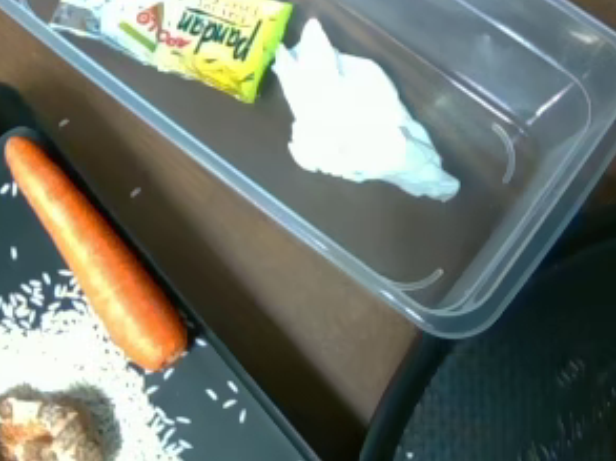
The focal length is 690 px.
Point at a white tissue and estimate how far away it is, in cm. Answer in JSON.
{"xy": [360, 139], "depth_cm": 31.5}
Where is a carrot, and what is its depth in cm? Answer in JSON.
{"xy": [131, 306], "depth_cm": 31.0}
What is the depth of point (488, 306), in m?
0.25
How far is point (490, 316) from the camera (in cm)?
24.6
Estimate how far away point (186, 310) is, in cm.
31.9
